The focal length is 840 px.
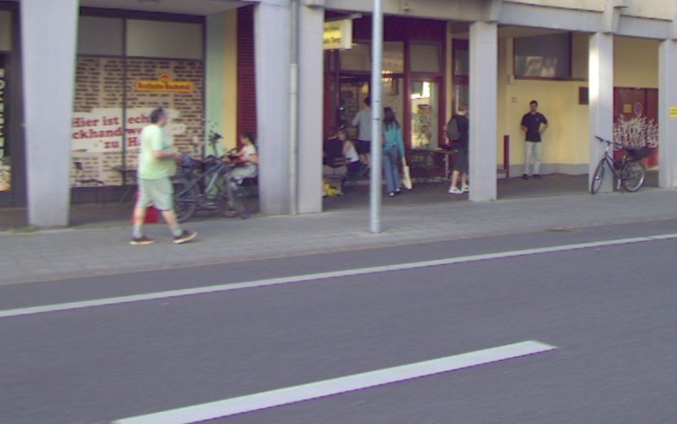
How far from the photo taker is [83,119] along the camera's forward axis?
15.1 m

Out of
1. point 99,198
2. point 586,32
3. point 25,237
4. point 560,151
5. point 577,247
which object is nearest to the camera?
point 577,247

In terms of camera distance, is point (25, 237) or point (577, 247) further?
point (25, 237)

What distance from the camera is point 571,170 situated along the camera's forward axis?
19759 mm

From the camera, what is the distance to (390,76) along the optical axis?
20.8 metres

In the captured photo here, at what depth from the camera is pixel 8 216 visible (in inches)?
473

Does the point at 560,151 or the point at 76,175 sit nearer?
the point at 76,175

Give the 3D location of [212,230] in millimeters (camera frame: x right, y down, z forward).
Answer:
(-1687, 221, 11378)

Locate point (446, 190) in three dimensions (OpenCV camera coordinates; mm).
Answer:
(2106, -411, 16162)

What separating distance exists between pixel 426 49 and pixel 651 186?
18.7 ft

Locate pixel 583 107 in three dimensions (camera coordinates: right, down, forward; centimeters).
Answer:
(629, -254, 2111)

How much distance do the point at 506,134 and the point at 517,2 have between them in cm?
478

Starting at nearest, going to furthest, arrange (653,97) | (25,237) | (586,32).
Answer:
(25,237) → (586,32) → (653,97)

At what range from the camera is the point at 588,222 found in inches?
478

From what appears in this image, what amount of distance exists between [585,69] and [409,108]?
394 cm

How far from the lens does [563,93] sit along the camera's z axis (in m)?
20.9

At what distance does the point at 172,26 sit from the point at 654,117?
1105cm

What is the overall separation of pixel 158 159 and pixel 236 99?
578 centimetres

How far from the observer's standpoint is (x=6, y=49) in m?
14.3

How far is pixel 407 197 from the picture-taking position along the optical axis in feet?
49.0

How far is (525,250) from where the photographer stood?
959cm

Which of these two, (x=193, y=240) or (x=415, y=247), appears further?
(x=193, y=240)

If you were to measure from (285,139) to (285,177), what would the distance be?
0.61 metres
